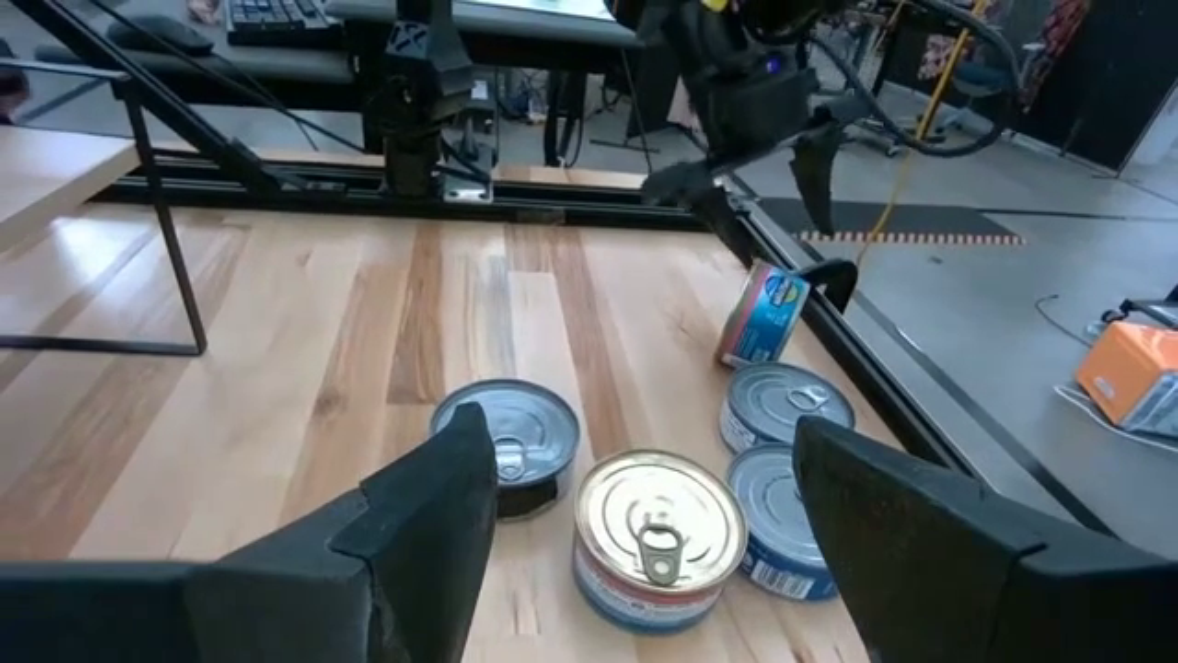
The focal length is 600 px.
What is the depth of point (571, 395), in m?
0.43
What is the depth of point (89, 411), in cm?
35.1
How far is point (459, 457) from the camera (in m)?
0.08
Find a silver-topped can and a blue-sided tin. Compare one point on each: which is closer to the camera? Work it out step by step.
Silver-topped can: at (534, 426), depth ≈ 34.9 cm
Blue-sided tin: at (775, 293), depth ≈ 43.1 cm
Depths: 34.9 < 43.1
Closer: silver-topped can
